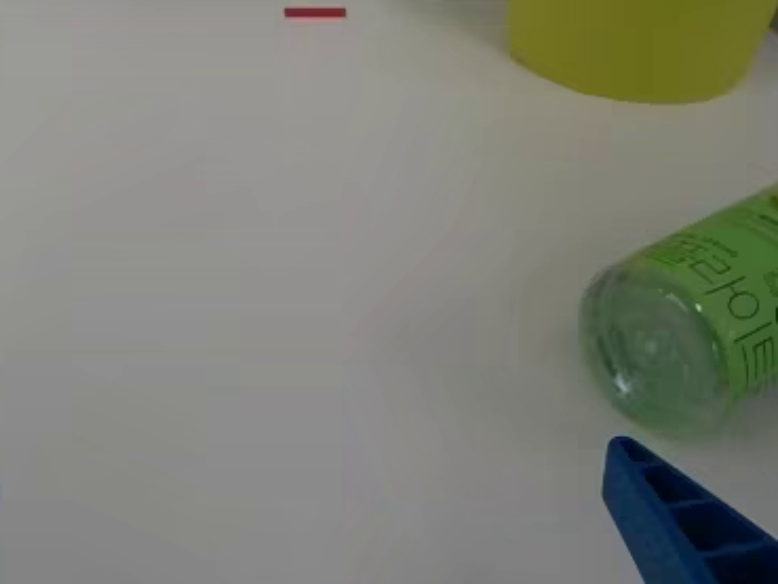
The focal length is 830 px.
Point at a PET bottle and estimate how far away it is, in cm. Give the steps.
Position in the image: (711, 302)
Edge pixels: (682, 228), (762, 388)
Size in pixels = √((762 − 682)² + (388 − 228)²) = 179 px
True size ≈ 6.1 cm
Depth = focal length × true size / size in pixels = 830 × 6.1 / 179 = 28.3 cm
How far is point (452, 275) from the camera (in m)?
0.369
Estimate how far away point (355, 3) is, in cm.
62.9
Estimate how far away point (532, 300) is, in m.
0.355
